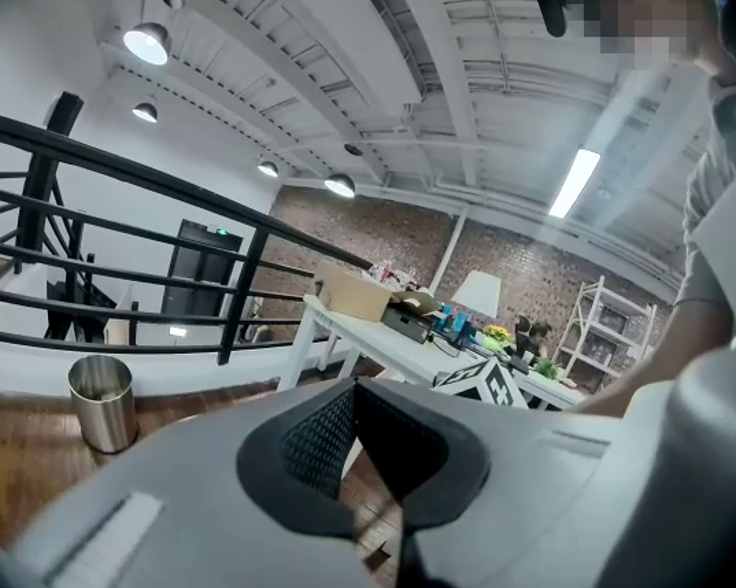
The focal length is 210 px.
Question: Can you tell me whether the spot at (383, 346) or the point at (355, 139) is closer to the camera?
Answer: the spot at (383, 346)

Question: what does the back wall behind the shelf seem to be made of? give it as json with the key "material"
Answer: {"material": "brick"}

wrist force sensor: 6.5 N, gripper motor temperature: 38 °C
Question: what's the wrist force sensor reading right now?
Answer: the wrist force sensor reads 6.5 N.

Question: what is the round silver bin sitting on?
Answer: the wooden floor

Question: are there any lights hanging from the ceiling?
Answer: yes, there are several lamps hanging from the ceiling.

